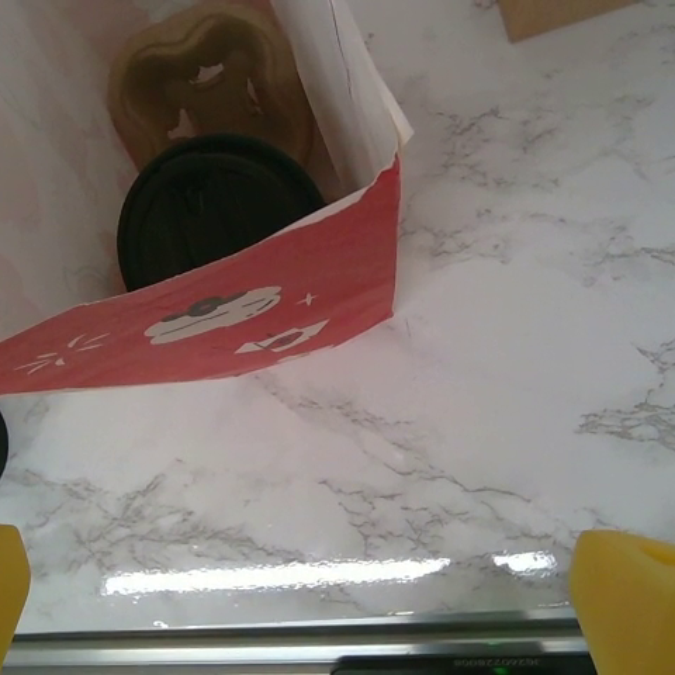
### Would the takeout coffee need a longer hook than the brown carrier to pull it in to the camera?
No

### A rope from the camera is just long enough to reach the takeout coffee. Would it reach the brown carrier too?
No

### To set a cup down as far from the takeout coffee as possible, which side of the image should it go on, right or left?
Right

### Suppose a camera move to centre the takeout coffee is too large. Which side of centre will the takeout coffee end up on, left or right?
Right

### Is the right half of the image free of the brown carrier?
Yes

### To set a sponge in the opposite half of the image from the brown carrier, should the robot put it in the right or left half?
Right

